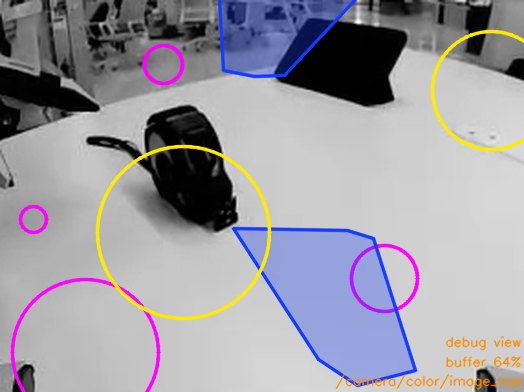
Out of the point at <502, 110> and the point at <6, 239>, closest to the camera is the point at <6, 239>.
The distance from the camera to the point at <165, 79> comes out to 317.9 cm.
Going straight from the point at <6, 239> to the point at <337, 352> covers 29.3 cm.
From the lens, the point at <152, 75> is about 332.1 cm away.
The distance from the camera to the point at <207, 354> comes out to 20.9 cm.
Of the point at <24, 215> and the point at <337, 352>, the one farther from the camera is the point at <24, 215>.
